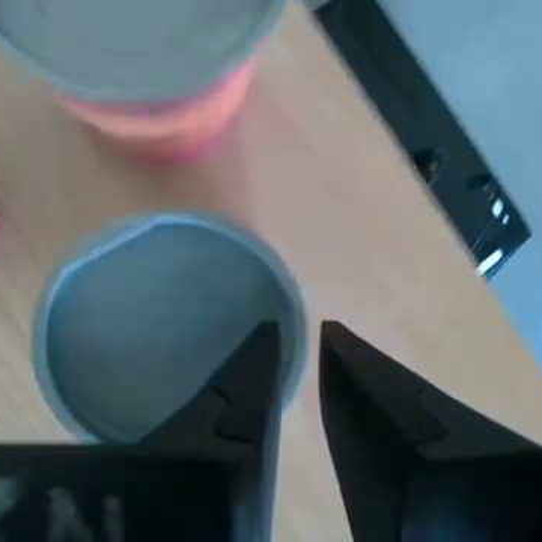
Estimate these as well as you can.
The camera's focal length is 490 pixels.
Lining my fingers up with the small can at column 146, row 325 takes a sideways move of 3.4 centimetres left.
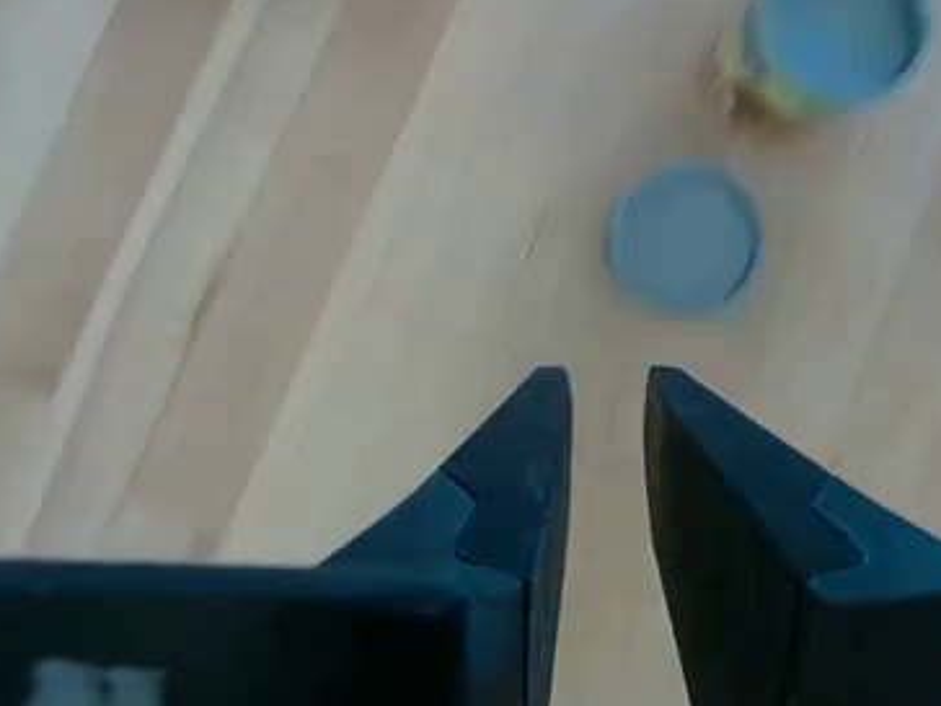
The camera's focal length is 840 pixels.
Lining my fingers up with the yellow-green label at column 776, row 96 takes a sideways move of 8.9 centimetres right.
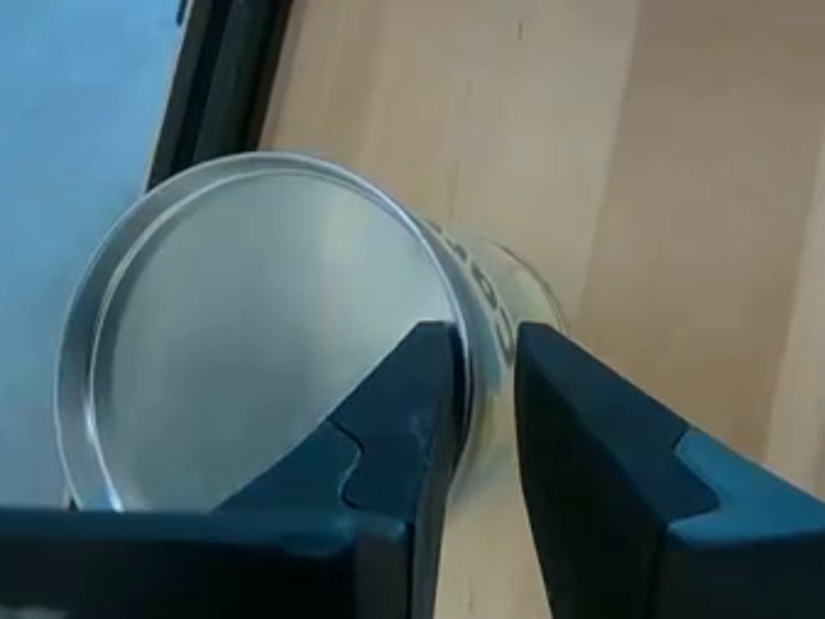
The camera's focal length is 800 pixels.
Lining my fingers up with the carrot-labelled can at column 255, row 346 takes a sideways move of 3.3 centimetres left.
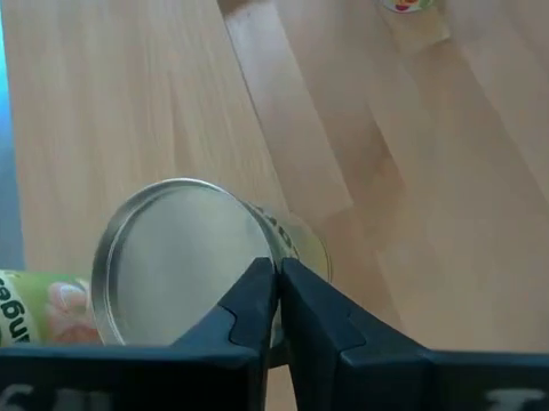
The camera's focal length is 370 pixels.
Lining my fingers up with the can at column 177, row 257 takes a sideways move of 3.1 centimetres left.
